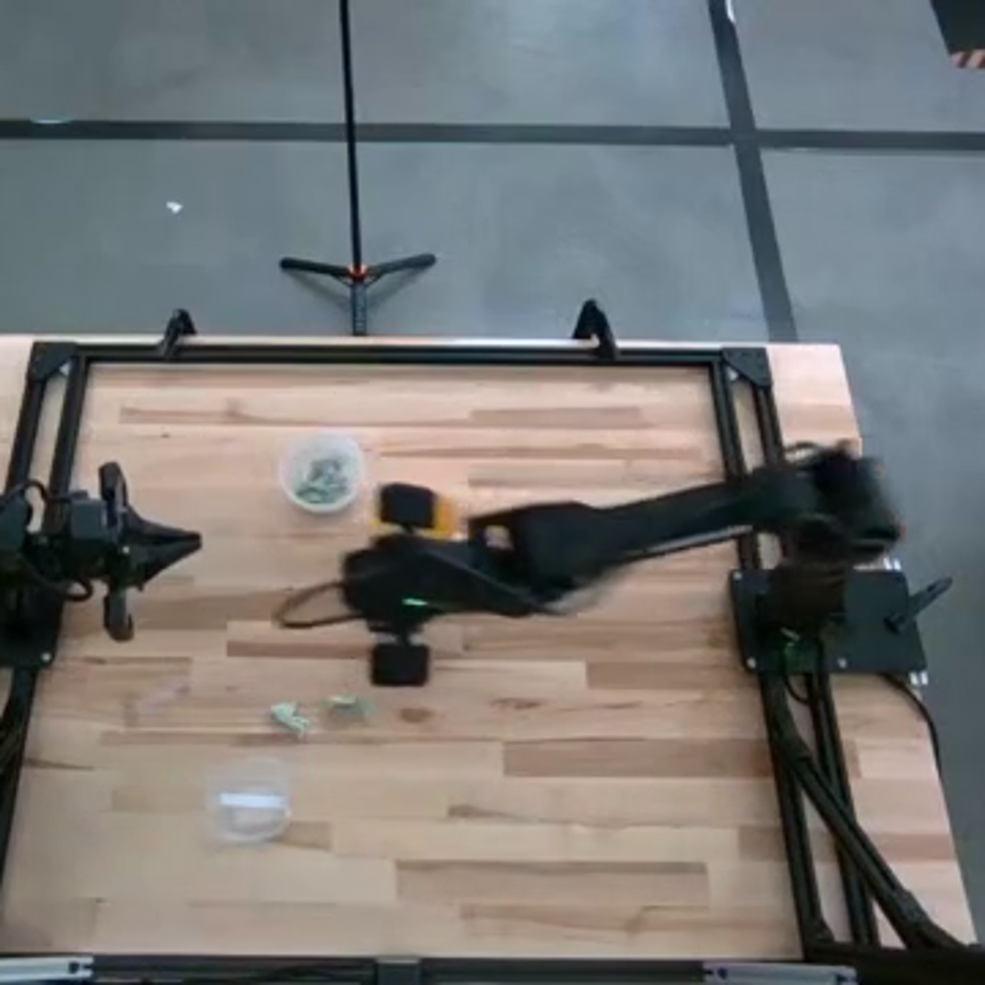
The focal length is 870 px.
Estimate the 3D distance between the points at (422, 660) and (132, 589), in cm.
30.6
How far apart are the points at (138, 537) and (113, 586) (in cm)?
5.9
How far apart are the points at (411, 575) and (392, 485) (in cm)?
16.2
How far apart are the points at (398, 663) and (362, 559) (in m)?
0.106
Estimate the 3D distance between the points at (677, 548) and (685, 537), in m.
0.023
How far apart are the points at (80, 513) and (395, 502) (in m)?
0.298
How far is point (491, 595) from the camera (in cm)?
68.4
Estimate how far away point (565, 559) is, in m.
0.666
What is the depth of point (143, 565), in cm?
87.4
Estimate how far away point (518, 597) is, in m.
0.673
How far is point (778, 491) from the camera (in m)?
0.647
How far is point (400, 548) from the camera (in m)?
0.682
